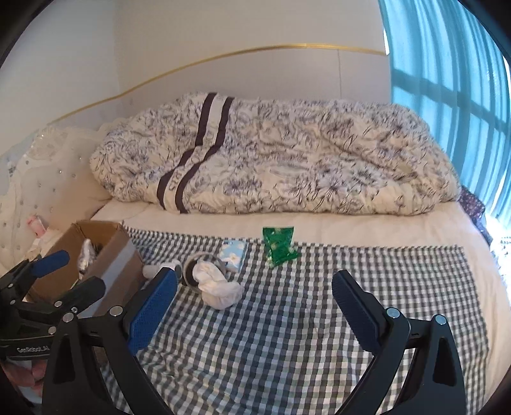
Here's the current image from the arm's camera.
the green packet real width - 59mm.
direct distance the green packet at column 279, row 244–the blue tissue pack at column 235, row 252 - 96mm.
